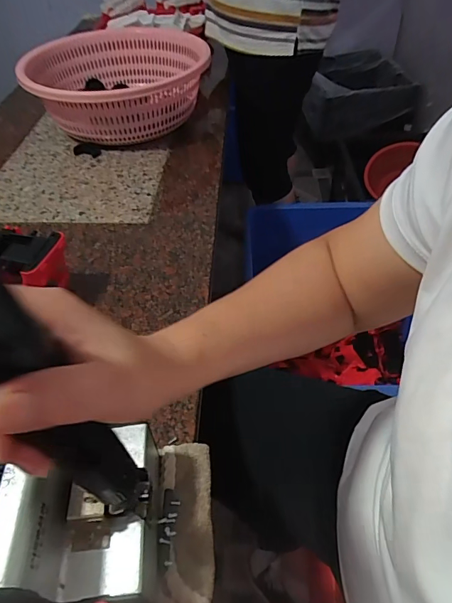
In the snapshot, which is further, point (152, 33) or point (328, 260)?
point (152, 33)

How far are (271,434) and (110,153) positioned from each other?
65.5 centimetres

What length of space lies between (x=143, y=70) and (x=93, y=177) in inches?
15.95

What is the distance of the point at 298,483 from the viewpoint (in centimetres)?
46.7

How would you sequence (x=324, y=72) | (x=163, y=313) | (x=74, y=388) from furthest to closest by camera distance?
(x=324, y=72) > (x=163, y=313) > (x=74, y=388)

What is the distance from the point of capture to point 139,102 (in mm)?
752

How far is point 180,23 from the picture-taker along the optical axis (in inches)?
40.56

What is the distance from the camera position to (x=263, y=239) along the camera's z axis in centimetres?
110.5

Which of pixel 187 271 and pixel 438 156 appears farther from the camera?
pixel 187 271

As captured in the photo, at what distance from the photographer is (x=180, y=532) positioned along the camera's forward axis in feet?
1.142

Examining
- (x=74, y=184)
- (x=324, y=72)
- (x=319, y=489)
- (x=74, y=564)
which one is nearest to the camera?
(x=74, y=564)

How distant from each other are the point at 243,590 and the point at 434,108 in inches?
75.04

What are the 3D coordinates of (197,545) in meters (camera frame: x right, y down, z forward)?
(-0.024, 0.205, 0.342)

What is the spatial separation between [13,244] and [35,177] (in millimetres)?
337

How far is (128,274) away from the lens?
59.6cm

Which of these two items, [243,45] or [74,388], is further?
[243,45]

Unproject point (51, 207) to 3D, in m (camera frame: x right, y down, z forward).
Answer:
(-0.309, -0.167, 0.721)

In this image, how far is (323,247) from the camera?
35.5 cm

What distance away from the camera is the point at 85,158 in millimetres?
833

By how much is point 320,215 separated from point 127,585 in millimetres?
1006

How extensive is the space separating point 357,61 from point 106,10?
4.180 ft

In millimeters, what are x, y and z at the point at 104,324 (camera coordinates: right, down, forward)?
(-60, 11, 201)

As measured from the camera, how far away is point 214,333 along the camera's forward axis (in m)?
0.259
